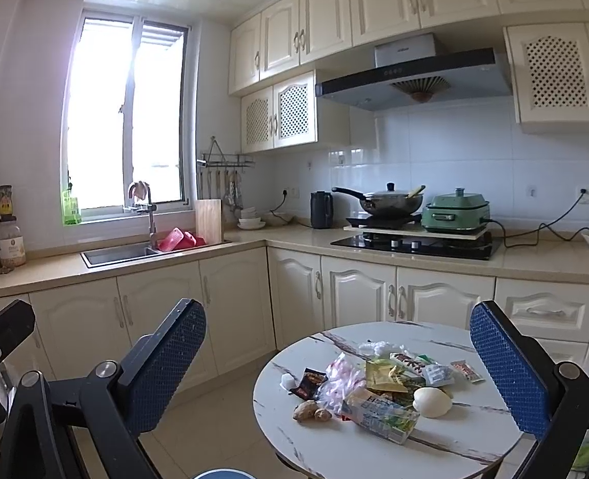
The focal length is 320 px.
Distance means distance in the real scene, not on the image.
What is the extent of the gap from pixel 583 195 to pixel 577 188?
1.88 inches

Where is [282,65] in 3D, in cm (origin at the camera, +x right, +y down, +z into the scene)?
(-9.8, -106.2, 174.9)

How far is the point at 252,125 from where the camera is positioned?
2.227 meters

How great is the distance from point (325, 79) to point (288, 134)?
0.427 meters

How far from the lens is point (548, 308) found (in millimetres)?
821

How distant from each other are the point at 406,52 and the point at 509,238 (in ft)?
3.416

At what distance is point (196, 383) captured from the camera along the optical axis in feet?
5.234

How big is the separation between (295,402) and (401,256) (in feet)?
2.769

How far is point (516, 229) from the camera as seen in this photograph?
4.353 feet

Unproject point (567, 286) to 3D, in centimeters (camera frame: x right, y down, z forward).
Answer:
(89.7, 18.6, 76.2)

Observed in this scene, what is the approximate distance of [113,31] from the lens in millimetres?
1600

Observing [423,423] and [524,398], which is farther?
[423,423]

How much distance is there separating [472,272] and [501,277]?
10.9 cm

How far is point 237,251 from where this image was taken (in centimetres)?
170.9

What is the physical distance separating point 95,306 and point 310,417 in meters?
1.121

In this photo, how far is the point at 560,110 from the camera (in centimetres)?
81.6

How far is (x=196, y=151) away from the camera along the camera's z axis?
2089 millimetres

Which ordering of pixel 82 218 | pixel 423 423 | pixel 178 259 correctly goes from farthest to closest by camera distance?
pixel 82 218 → pixel 178 259 → pixel 423 423

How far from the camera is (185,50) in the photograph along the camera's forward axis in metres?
2.000

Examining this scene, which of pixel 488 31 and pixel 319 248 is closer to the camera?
pixel 488 31

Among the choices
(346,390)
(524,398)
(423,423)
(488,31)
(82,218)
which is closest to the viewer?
(524,398)

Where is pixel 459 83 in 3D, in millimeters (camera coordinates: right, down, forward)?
(706, -675, 1124)
